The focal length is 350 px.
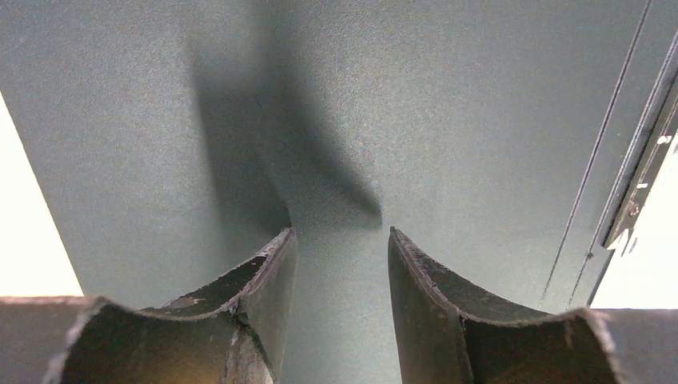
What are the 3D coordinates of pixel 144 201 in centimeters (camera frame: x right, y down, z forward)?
(-7.6, 0.2, 13.0)

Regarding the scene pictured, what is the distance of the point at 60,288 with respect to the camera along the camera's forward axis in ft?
0.45

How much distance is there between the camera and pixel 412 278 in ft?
0.32

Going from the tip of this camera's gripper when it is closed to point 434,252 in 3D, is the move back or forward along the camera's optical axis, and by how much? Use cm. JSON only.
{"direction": "forward", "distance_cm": 2.2}

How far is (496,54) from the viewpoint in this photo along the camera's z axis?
135mm

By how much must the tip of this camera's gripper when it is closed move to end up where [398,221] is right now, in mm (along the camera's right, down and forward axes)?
(26, -6, 9)

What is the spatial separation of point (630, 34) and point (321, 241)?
15.7 centimetres

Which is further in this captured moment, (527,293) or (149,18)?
(527,293)

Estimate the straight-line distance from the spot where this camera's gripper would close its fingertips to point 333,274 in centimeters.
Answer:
2.5

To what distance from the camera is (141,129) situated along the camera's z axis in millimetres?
120

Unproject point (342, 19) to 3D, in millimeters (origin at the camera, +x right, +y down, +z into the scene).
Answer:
(-1, -60, 118)

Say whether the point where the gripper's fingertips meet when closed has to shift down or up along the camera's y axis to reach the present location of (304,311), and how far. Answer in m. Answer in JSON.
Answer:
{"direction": "down", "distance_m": 0.040}

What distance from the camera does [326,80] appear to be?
126 millimetres

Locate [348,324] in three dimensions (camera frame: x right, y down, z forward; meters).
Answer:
(0.002, 0.067, 0.180)

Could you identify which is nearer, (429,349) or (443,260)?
(429,349)

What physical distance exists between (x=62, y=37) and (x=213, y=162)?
57mm

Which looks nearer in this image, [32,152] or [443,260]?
[32,152]

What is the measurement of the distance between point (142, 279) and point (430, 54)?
14.8 cm

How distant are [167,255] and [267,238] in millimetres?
41

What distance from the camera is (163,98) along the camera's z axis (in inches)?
4.60

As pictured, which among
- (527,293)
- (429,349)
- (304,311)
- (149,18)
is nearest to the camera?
(429,349)

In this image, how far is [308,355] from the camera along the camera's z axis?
0.603 feet

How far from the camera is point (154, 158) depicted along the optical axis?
0.409ft

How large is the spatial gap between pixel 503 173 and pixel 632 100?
0.07 m

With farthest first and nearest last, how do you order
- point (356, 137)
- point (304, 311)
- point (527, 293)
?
point (527, 293)
point (304, 311)
point (356, 137)

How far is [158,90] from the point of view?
4.55 inches
